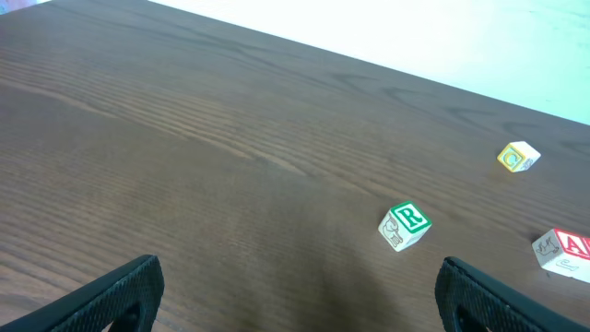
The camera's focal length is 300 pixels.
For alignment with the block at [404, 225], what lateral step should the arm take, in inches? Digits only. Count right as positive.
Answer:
3.7
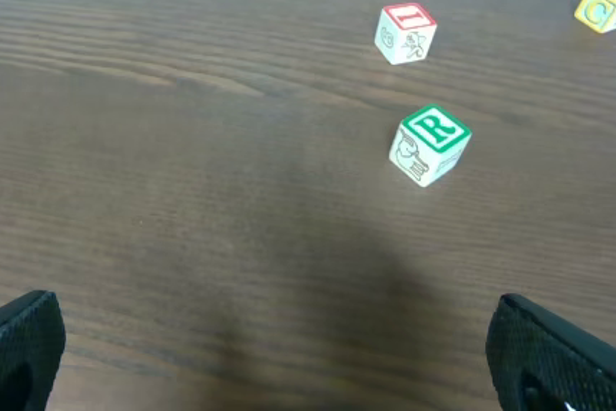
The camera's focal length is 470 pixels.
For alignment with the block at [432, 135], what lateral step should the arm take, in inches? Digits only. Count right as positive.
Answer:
3.5
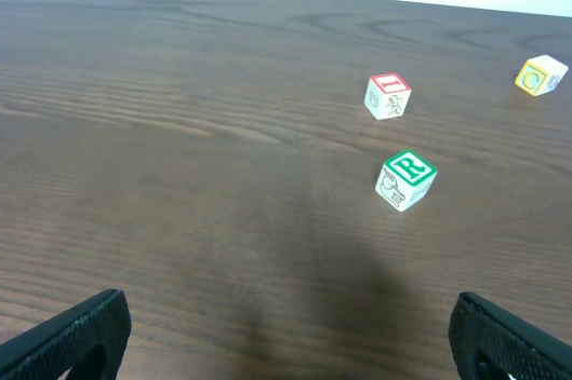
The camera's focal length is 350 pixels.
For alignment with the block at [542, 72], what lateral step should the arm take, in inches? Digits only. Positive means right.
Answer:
10.6
